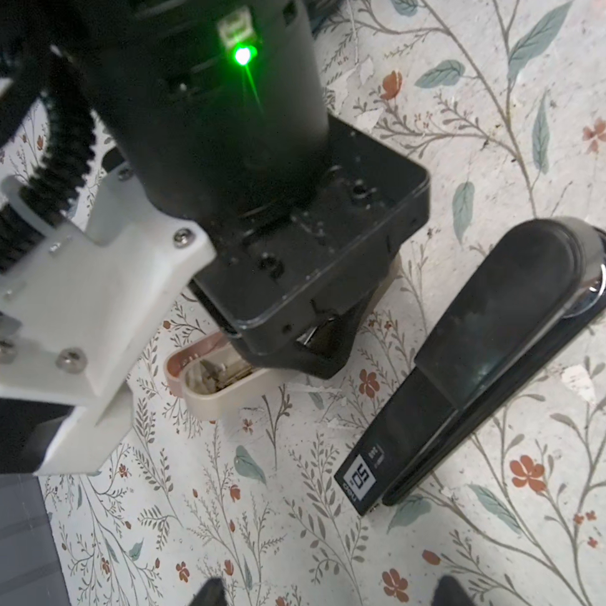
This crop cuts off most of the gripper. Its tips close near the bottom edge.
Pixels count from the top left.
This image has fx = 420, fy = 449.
Query: Gripper-to-black stapler at 493,376 alignment offset, please. Roughly is fine.
Result: Right by 2 in / up by 1 in.
Query: Range to the black stapler at 493,376? Roughly is fine.
Result: 6 in.
